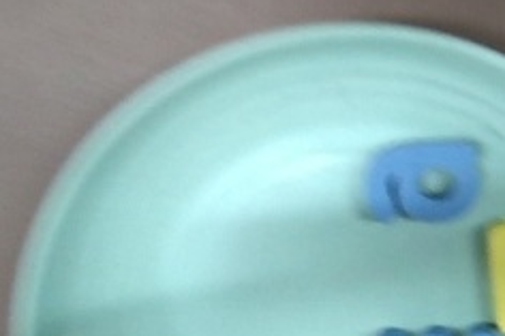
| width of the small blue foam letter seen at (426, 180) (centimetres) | 2.4 |
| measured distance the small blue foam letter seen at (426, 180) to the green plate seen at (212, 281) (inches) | 3.0 |
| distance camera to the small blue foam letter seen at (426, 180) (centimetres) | 25.3 |
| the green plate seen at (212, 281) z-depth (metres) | 0.264 |
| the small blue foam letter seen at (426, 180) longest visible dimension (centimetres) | 3.3 |
